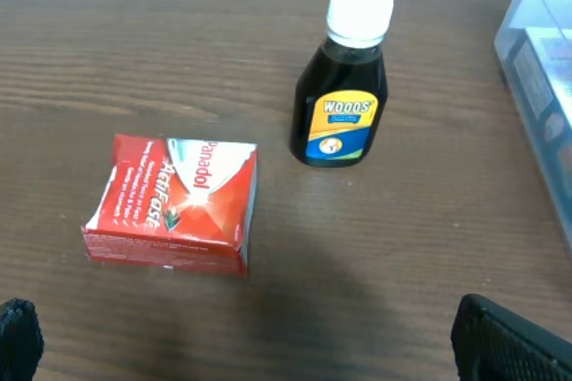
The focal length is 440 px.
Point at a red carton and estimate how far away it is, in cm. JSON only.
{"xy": [171, 219], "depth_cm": 21.9}
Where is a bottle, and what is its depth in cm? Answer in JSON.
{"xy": [341, 90], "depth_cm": 23.4}
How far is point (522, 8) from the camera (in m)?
0.32
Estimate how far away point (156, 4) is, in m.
0.42
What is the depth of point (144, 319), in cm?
21.9
